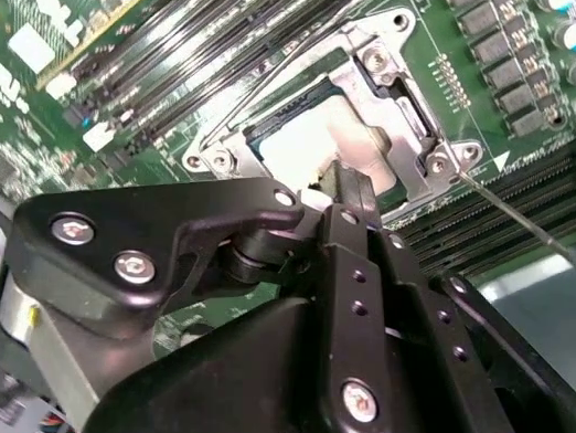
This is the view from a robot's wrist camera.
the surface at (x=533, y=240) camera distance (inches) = 7.1
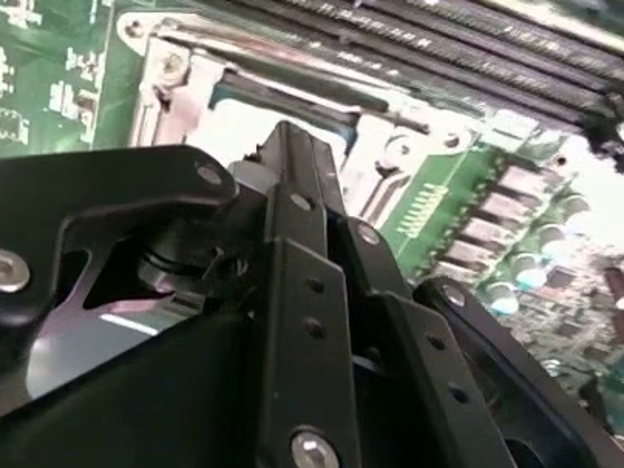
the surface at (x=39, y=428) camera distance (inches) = 2.3
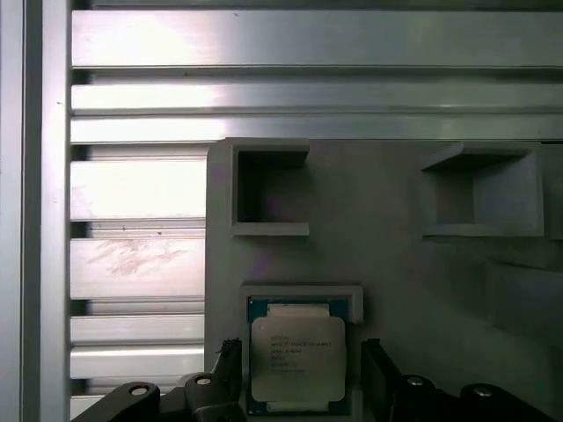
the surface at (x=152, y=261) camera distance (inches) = 7.0
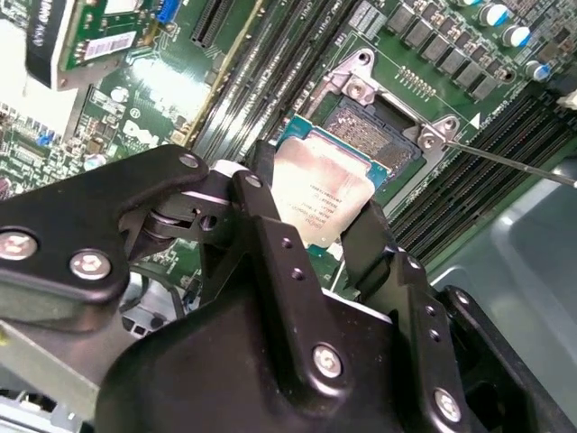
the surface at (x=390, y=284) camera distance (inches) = 4.4
